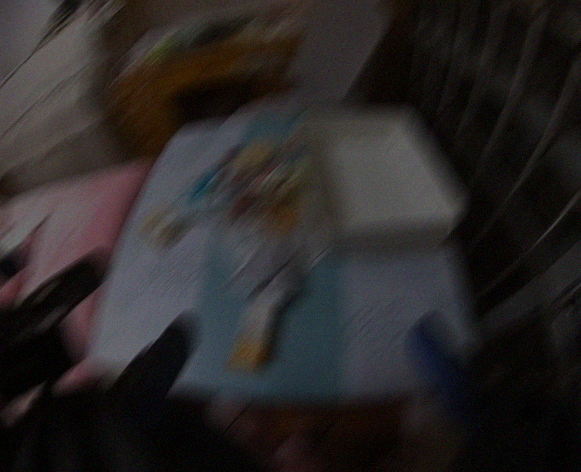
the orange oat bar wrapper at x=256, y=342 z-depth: 14 in
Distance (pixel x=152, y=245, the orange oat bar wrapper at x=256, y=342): 12 in
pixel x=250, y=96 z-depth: 64 in
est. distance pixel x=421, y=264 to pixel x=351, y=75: 27 in
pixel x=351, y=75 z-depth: 30 in
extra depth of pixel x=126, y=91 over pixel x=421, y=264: 27 in
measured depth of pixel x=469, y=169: 21 in
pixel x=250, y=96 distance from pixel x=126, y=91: 33 in
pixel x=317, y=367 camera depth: 13 in
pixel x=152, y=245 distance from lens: 19 in
